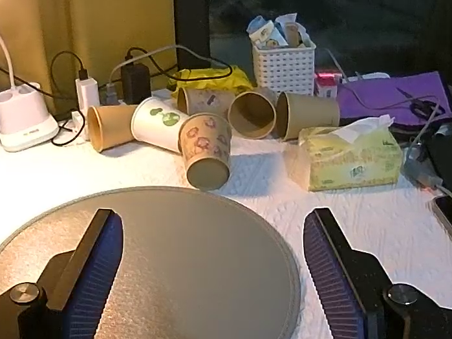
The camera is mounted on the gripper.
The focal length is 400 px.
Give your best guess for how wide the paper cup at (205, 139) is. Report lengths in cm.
5.8 centimetres.
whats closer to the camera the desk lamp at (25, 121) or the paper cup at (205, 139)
The paper cup.
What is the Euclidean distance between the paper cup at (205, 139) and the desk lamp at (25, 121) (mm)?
332 millimetres.
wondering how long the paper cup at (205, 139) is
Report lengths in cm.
10.1 centimetres.
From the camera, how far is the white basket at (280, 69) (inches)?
25.4 inches.
